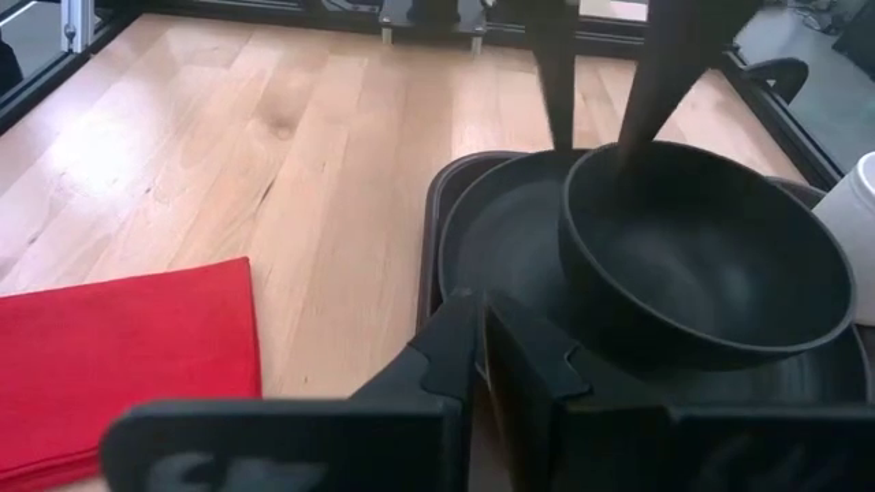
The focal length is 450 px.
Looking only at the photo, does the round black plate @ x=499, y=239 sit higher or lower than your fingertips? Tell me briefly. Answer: The round black plate @ x=499, y=239 is higher in the photo.
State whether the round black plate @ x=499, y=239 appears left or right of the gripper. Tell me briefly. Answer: For the round black plate @ x=499, y=239, it's right.
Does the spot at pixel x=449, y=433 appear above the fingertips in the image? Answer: No.
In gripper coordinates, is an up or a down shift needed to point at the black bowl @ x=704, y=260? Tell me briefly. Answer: The gripper should go down.
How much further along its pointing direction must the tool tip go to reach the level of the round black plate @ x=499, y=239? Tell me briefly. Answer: About 203 millimetres along the axis.
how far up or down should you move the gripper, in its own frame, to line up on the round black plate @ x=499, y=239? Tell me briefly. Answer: Shift 51 millimetres down.
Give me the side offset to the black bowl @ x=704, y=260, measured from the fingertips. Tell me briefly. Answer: It's 168 millimetres to the right.
